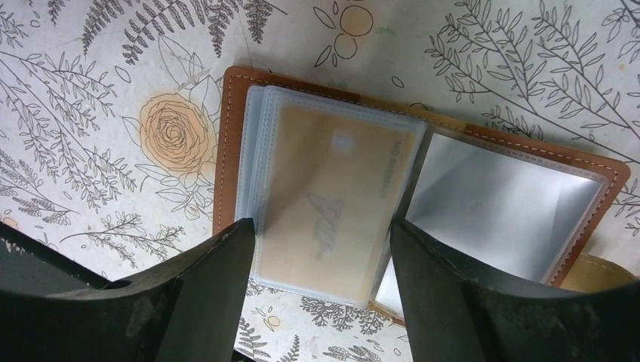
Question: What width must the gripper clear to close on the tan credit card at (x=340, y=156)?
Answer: For the tan credit card at (x=340, y=156), the width is 5.5 cm.

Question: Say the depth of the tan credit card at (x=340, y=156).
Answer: The distance from the camera to the tan credit card at (x=340, y=156) is 13.4 cm.

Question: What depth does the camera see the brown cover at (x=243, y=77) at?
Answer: The depth of the brown cover at (x=243, y=77) is 14.0 cm.

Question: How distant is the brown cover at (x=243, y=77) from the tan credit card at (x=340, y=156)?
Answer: The Euclidean distance from the tan credit card at (x=340, y=156) to the brown cover at (x=243, y=77) measures 5.5 cm.

